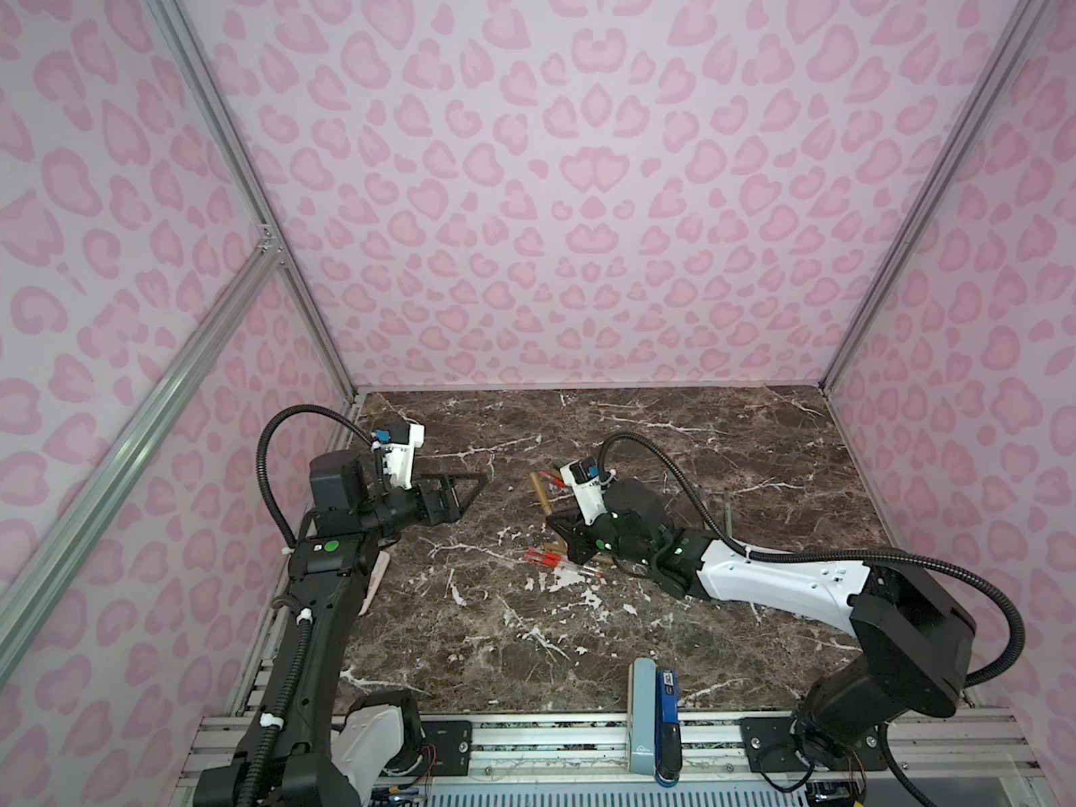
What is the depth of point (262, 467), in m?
0.559
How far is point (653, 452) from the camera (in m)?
0.596
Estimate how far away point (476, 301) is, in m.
1.088
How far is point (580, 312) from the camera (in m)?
1.112
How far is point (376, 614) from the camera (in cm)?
88.5
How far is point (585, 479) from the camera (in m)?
0.713
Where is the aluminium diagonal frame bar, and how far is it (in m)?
(57, 549), 0.534 m
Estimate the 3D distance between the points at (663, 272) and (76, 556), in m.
0.999
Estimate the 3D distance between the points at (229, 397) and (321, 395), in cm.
30.7
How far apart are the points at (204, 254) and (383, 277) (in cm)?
31.4
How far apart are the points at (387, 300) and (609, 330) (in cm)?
49.1
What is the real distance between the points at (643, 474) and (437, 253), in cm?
61.8
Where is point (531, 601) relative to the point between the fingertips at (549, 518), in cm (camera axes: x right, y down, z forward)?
-3.3, 16.2, 8.1
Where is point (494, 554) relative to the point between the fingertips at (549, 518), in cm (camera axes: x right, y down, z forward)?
-10.7, 9.3, 13.9
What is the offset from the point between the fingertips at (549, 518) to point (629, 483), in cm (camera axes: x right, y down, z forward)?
11.1, -7.4, -15.5
